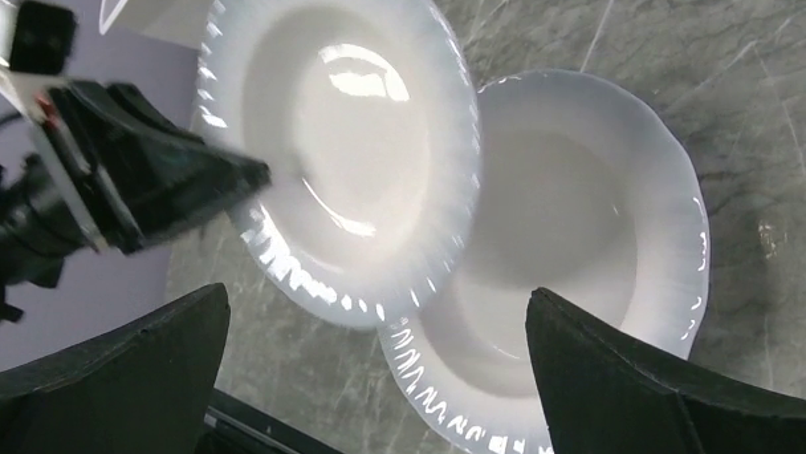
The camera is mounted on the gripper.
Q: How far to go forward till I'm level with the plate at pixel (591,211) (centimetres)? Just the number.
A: 11.5
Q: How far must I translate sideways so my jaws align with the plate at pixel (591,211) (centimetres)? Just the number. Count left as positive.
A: -11.5
